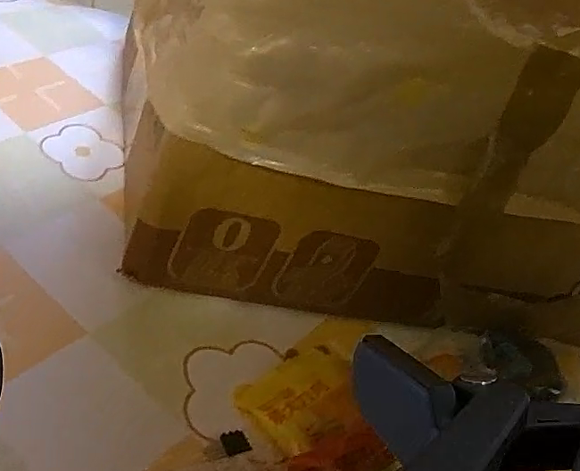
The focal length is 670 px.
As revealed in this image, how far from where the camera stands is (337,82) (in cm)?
20.6

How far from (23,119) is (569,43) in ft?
0.842

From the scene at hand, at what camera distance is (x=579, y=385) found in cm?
34.6

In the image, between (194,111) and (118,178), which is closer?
(194,111)

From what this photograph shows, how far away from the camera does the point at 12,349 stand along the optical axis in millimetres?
229

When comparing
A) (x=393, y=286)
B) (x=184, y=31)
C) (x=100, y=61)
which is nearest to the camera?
(x=184, y=31)

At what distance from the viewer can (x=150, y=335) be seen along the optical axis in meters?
0.260

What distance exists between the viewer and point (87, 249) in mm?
276

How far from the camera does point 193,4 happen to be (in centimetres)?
20.6

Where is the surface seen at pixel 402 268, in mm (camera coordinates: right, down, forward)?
(49, 15, 285)

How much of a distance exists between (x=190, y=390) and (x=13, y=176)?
0.129 meters

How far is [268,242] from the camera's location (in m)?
0.261

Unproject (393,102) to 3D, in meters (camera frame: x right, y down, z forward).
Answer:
(0.035, -0.043, 0.215)

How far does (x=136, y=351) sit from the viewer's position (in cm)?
25.2

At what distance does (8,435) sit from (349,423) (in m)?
0.127

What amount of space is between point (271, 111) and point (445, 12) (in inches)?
2.54

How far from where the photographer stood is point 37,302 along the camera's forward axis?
0.808 ft

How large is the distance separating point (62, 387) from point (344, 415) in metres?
0.108

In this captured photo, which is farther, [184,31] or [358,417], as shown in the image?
[358,417]

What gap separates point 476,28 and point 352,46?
0.042 meters

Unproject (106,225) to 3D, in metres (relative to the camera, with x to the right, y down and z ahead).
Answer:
(-0.082, -0.004, 0.290)

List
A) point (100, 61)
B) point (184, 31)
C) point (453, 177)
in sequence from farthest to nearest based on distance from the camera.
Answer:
point (100, 61) → point (453, 177) → point (184, 31)

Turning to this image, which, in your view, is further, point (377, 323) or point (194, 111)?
point (377, 323)
